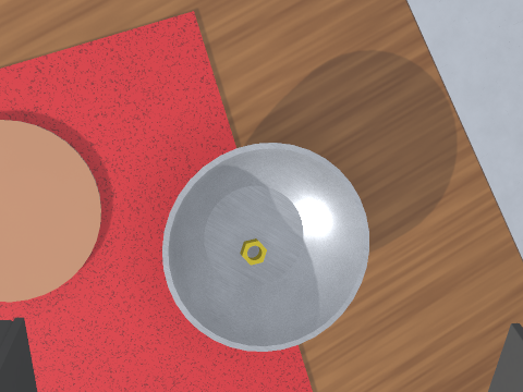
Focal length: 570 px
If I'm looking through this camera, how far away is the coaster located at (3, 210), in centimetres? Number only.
29.3

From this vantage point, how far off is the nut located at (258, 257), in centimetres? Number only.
32.4

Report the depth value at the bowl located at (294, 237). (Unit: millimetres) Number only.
333

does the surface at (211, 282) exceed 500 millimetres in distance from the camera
Nope

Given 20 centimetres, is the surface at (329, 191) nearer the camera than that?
Nope

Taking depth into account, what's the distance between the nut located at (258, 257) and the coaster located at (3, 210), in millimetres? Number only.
140

